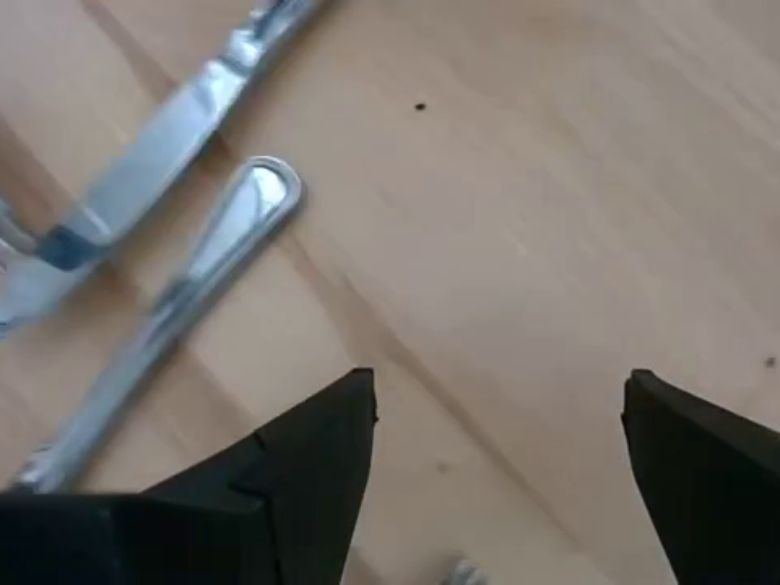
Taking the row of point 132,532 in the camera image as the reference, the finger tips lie above it.
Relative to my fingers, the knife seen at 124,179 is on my left.
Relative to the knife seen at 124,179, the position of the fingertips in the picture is lower.
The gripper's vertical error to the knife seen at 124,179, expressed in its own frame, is 0.033 m up.
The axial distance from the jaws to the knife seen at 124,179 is 0.064 m.
